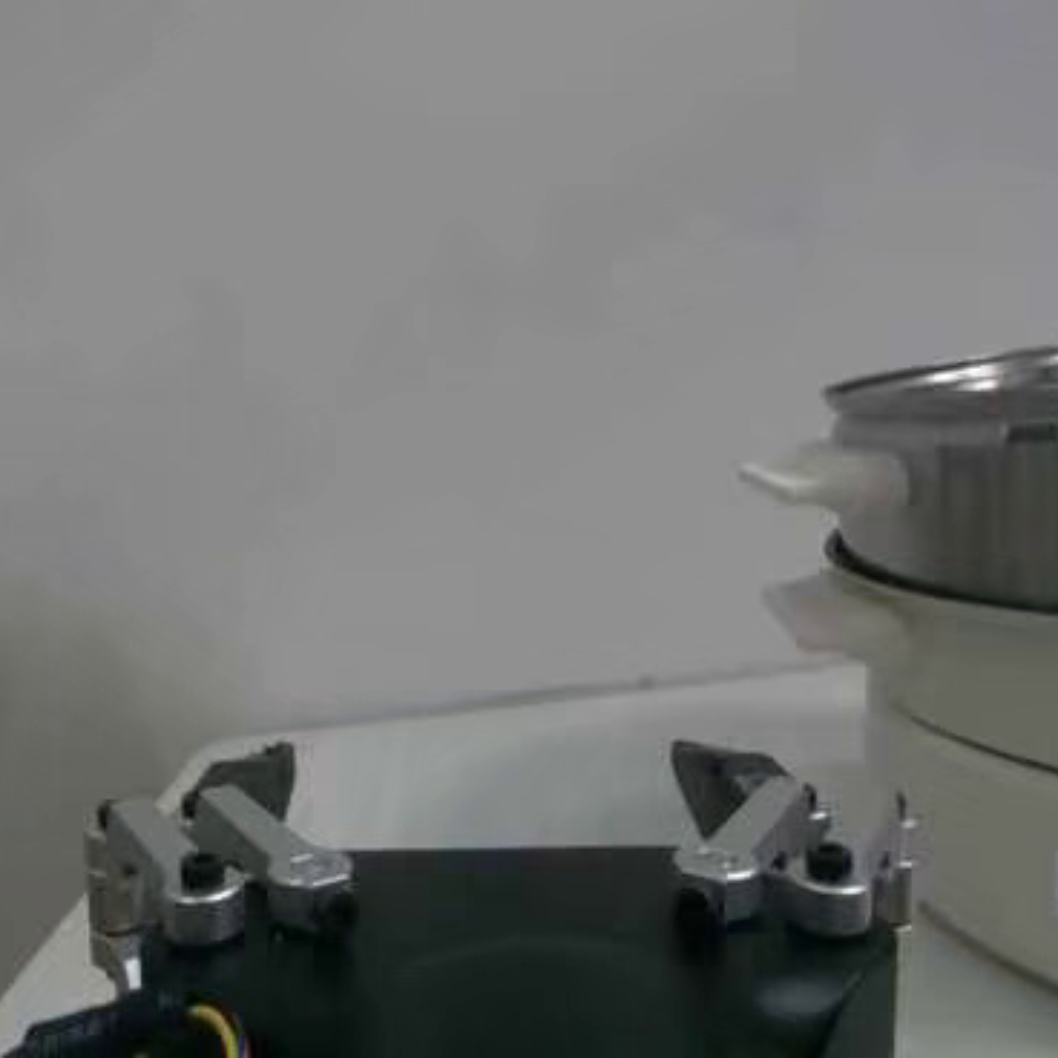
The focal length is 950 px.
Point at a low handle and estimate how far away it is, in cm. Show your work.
Pixel: (826, 475)
Opposite edges: (764, 462), (908, 492)
Size in the image = √((908 − 764)² + (492 − 462)²) = 147 px
Physical size ≈ 6.0 cm
Distance from the camera = focal length × physical size / size in the image = 950 × 6.0 / 147 = 38.8 cm
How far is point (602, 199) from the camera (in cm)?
67.4
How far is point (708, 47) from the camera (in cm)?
65.1
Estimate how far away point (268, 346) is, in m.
0.714
